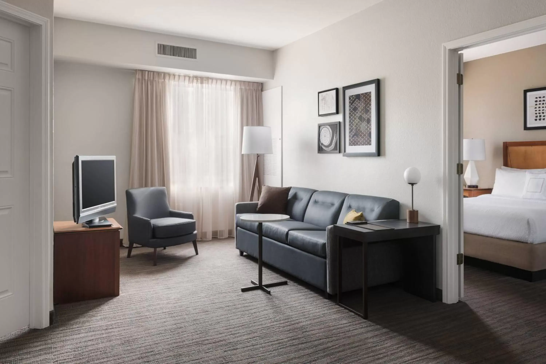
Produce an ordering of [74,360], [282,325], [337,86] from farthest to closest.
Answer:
[337,86], [282,325], [74,360]

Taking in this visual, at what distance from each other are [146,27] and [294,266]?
11.6 feet

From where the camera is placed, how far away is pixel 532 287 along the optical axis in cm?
377

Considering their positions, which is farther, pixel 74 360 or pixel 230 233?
pixel 230 233

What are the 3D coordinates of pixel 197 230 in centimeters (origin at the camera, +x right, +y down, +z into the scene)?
(-115, 74, 603)

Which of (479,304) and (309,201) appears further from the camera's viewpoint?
(309,201)

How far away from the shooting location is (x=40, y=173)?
2.83m

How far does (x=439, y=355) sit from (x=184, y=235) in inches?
127

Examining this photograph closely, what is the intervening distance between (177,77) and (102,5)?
162 cm

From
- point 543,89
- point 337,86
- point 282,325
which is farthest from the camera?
point 543,89

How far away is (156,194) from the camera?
5.22m

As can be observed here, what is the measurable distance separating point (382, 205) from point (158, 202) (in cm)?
292

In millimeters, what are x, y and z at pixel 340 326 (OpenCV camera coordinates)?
(484, 1042, 2871)

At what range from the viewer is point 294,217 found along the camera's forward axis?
488 centimetres

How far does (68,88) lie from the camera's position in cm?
522

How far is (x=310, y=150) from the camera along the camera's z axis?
5.27m

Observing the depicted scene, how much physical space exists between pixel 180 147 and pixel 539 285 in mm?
4661

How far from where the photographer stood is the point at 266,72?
6.08 m

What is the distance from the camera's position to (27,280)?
9.30 ft

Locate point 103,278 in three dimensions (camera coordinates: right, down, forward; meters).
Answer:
(-1.48, 0.85, 3.48)

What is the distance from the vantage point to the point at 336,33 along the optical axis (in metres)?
4.75

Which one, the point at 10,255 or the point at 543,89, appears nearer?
the point at 10,255

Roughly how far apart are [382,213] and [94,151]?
3.91 meters
